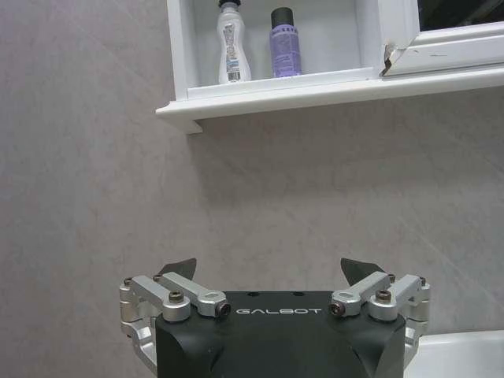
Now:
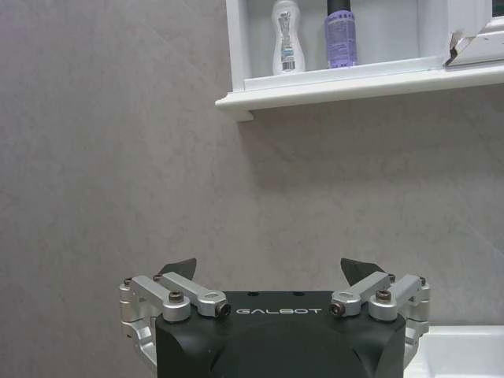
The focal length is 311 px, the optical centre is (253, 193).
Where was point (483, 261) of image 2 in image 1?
[434, 269]
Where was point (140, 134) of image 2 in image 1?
[84, 147]
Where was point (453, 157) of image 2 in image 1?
[398, 166]
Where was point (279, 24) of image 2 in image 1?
[223, 35]
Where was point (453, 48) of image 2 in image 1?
[387, 59]
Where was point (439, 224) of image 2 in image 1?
[390, 234]
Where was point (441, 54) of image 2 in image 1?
[377, 65]
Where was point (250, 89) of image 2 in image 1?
[194, 97]
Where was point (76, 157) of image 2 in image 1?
[13, 173]
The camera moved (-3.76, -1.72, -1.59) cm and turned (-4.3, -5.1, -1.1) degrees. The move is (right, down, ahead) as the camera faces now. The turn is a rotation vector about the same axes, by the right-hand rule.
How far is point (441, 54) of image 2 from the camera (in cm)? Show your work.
Same point in image 1: (377, 65)
Lens distortion: small
With the camera's turn undone = (377, 65) rotated by (4.3, 5.1, 1.1) degrees = (418, 33)
Parallax in x = 418 - 441 = -23 px
Pixels from centre = 418 - 253 = 165 px
Depth = (focal length * move right - pixels from centre * move ahead) / parallax = (311 * (-3.76) - 165 * (-1.59)) / (-23) = (-1169.36 - (-262.35)) / (-23) = -907.01 / (-23) = 39.4 cm
